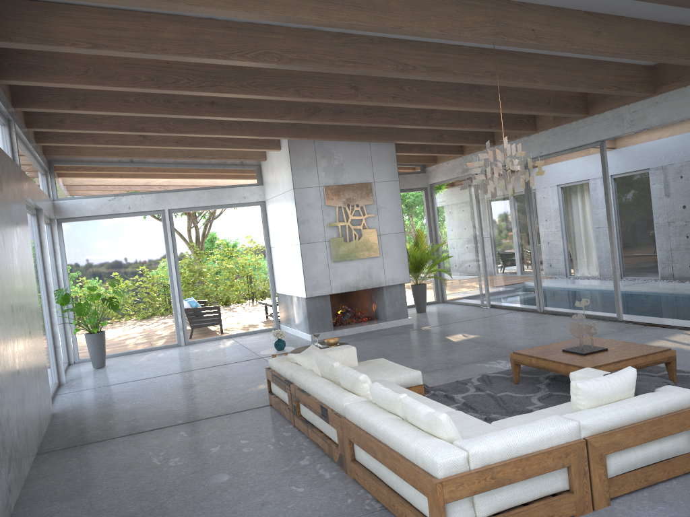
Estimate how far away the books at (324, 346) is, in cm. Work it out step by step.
Edge pixels: (313, 344), (338, 345)
True size ≈ 31.2 cm
Size in pixels = sqrt((338 - 313)^2 + (345 - 344)^2) = 25 px
Focal length ≈ 600 px
Depth = focal length * true size / size in pixels = 600 * 31.2 / 25 = 748.8 cm
